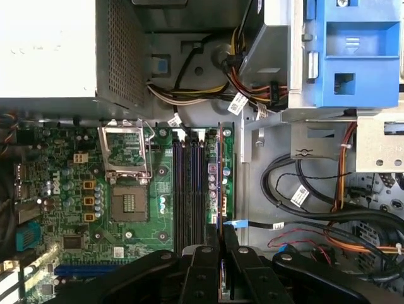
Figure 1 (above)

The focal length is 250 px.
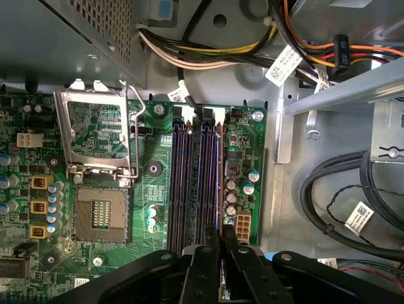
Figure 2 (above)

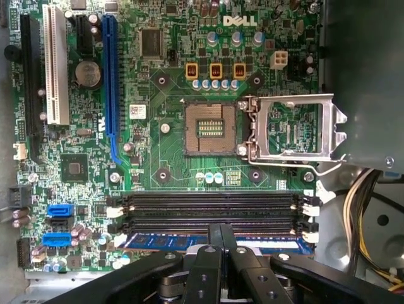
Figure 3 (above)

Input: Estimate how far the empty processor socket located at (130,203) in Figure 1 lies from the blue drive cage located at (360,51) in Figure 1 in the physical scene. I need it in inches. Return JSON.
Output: {"answer_in": 9.9}
